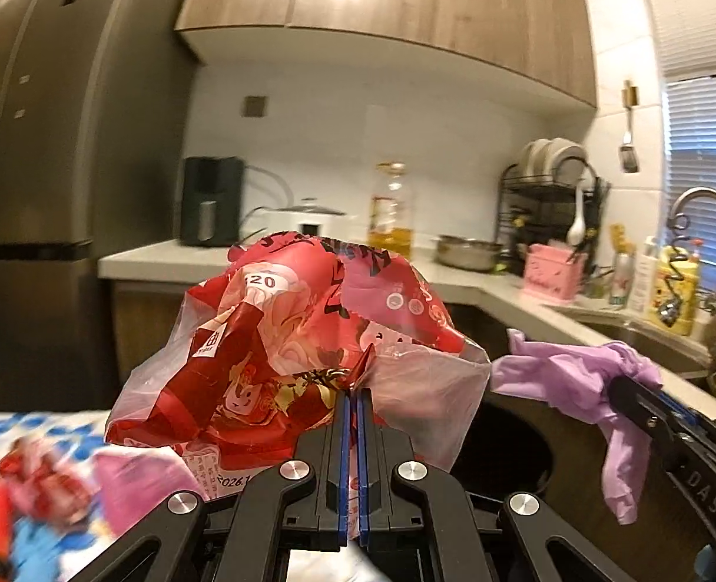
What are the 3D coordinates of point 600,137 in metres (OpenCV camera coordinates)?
(0.931, -0.607, 1.058)

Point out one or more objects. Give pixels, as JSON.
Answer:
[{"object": "crumpled red-and-clear wrapper", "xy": [288, 350]}]

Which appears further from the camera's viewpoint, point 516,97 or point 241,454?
point 516,97

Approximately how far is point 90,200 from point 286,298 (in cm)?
86.1

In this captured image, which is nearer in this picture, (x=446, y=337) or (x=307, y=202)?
(x=446, y=337)

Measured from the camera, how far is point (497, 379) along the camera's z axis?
168 millimetres

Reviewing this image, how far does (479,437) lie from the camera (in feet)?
1.47

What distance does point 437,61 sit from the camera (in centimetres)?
105.3

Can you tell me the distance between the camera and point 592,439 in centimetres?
44.4

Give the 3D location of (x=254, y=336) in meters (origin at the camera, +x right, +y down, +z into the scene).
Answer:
(-0.033, 0.014, 0.110)

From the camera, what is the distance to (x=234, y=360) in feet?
0.35

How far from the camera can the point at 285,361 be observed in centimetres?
11.8

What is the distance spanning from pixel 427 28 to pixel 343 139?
553mm

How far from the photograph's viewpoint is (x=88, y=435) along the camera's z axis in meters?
0.34

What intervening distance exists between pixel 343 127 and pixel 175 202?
0.72 meters

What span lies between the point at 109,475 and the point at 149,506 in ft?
0.14

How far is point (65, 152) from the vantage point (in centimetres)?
57.1

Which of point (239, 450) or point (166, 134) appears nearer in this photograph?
point (239, 450)
